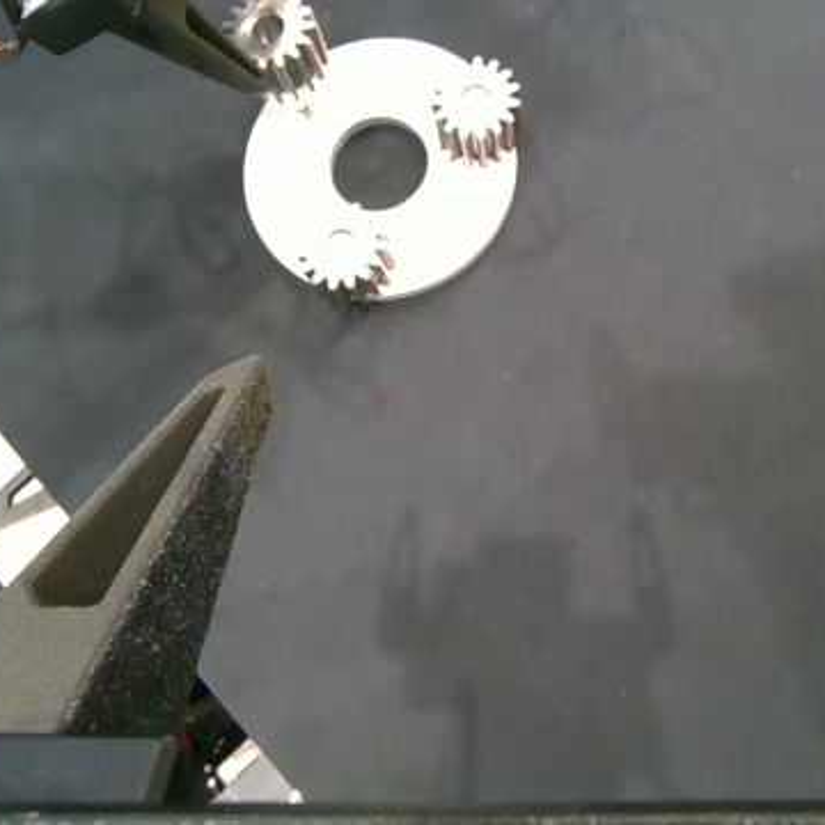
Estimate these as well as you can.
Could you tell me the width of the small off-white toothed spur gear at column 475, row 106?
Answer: The breadth of the small off-white toothed spur gear at column 475, row 106 is about 0.038 m.
